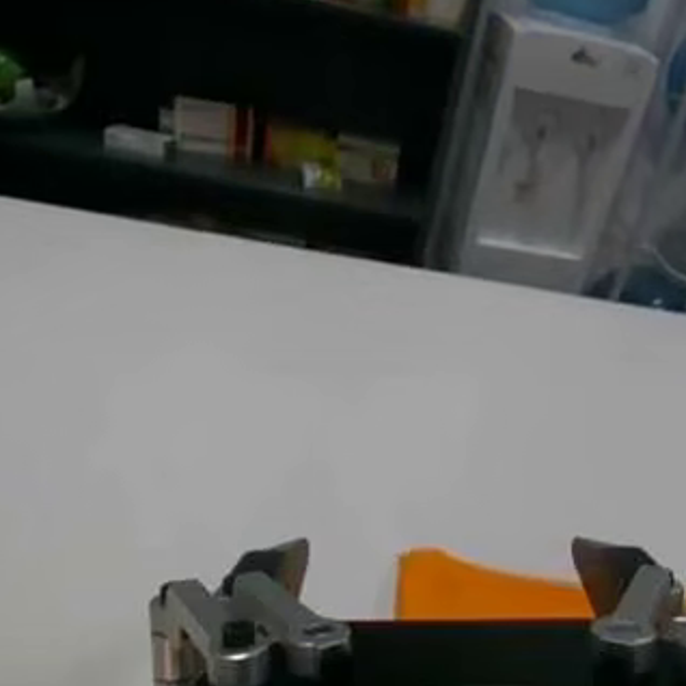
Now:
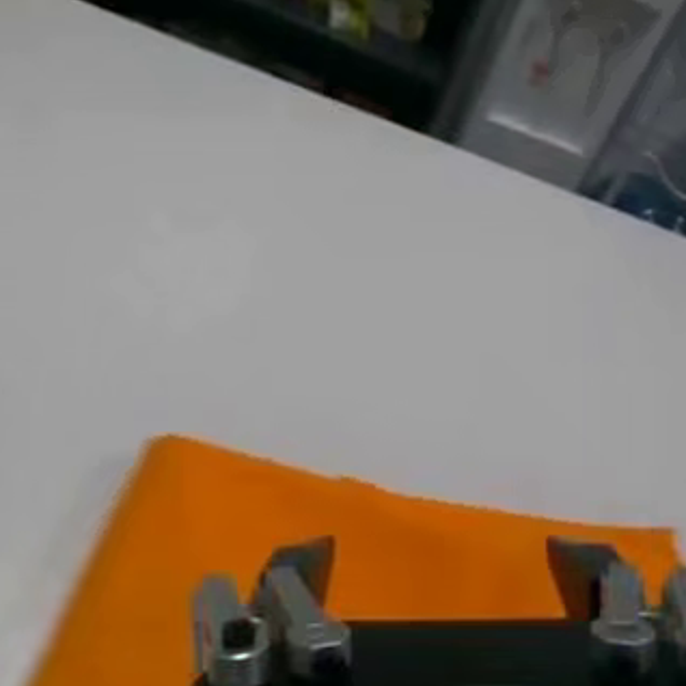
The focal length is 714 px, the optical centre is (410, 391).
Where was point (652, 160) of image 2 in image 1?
[649, 251]
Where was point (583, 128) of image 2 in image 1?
[575, 234]
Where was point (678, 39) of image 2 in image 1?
[644, 134]
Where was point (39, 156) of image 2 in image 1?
[22, 401]
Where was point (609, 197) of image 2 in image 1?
[615, 294]
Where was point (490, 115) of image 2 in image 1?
[479, 239]
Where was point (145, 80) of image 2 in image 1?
[140, 279]
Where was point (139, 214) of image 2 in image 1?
[160, 452]
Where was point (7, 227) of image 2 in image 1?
out of view
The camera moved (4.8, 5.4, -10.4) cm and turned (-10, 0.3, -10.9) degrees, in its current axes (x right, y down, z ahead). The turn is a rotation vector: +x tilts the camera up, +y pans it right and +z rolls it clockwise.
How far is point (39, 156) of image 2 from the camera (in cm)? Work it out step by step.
Same point in image 1: (22, 401)
Lens distortion: small
Corrected for the turn = (22, 401) rotated by (10, -0.3, 10.9) degrees = (26, 200)
Parallax in y = 200 - 156 = 44 px
Pixels from centre = 200 - 391 = -191 px
Depth = (focal length * move down - pixels from centre * move ahead) / parallax = (714 * 5.4 - (-191) * (-10.4)) / 44 = (3855.6 - 1986.4) / 44 = 1869.2 / 44 = 42.5 cm
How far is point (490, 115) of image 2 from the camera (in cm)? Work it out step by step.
Same point in image 1: (479, 239)
Lens distortion: small
Corrected for the turn = (479, 239) rotated by (10, -0.3, 10.9) degrees = (520, 120)
Parallax in x = 520 - 490 = 30 px
Pixels from centre = 520 - 410 = 110 px
Depth = (focal length * move right - pixels from centre * move ahead) / parallax = (714 * 4.8 - 110 * (-10.4)) / 30 = (3427.2 - (-1144)) / 30 = 4571.2 / 30 = 152.4 cm
